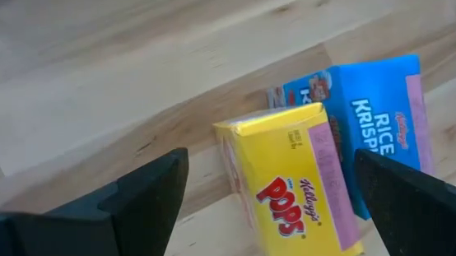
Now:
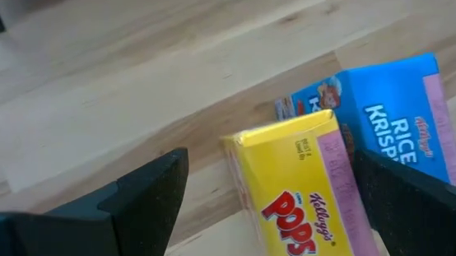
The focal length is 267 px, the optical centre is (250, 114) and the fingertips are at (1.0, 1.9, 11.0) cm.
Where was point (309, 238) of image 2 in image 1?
[299, 219]
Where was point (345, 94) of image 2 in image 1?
[334, 88]
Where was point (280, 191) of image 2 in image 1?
[273, 177]
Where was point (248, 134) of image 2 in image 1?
[244, 124]
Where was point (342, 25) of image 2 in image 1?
[332, 18]
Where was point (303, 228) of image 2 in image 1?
[293, 210]
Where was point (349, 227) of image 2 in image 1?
[334, 209]
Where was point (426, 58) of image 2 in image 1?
[410, 58]
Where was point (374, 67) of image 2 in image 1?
[362, 64]
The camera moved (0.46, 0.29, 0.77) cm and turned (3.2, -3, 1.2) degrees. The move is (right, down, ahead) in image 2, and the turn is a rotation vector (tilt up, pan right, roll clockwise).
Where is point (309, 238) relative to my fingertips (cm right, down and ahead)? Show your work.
Match in image 1: (299, 219)
Lens distortion: small
Without the rotation = (299, 219) rotated by (-3.2, 3, -1.2) degrees = (317, 237)
Shift in x = 317 - 309 = 8 px, too small to triangulate
Depth: about 9.9 cm
Right of the camera = (x - centre x) * depth / focal length = (309 - 250) * 9.9 / 267 = 2.2 cm
Down from the camera = (y - centre y) * depth / focal length = (238 - 114) * 9.9 / 267 = 4.6 cm
From the fingertips = (right, down, depth) - fingertips = (2.2, 4.6, 9.9) - (1.0, 1.9, 11.0) = (1.2, 2.7, -1.1) cm
Between the fingers? no
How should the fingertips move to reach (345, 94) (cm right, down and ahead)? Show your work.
Match in image 1: (334, 88)
Lens distortion: small
Without the rotation = (334, 88) rotated by (-3.2, 3, -1.2) degrees = (349, 101)
Shift in y = 101 - 94 = 7 px, too small to triangulate
Depth: about 11.6 cm
Right of the camera = (x - centre x) * depth / focal length = (345 - 250) * 11.6 / 267 = 4.1 cm
Down from the camera = (y - centre y) * depth / focal length = (94 - 114) * 11.6 / 267 = -0.9 cm
From the fingertips = (right, down, depth) - fingertips = (4.1, -0.9, 11.6) - (1.0, 1.9, 11.0) = (3.1, -2.8, 0.6) cm
Between the fingers? no
